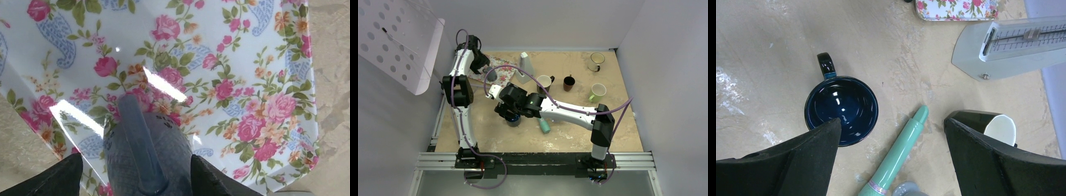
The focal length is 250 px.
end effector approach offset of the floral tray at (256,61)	3.5 inches
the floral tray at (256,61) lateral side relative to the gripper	right
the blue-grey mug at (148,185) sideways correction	right 0.3 inches
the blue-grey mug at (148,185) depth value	5.4 inches
